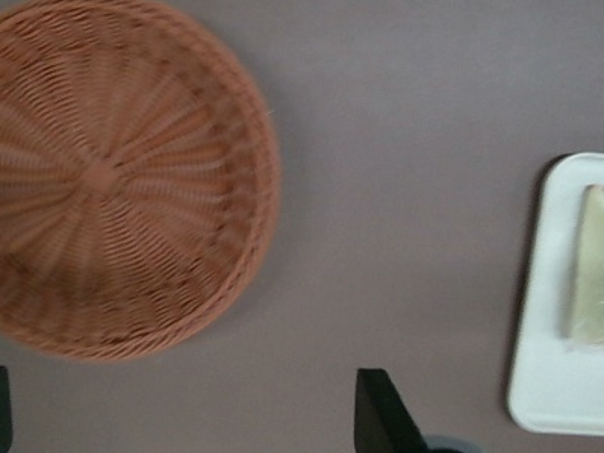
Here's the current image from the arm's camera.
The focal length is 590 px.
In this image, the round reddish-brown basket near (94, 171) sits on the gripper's left.
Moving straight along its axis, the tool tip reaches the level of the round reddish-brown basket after 13.6 inches.
